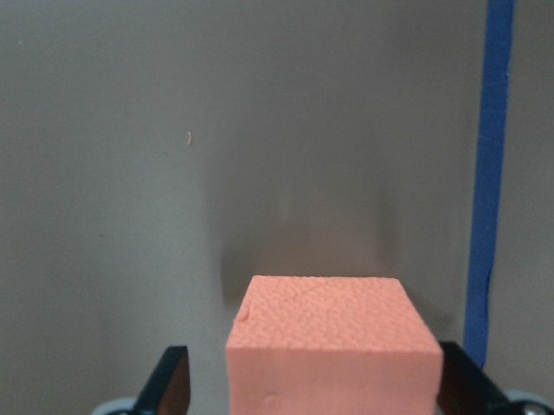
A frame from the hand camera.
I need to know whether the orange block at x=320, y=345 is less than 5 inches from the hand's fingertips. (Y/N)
Y
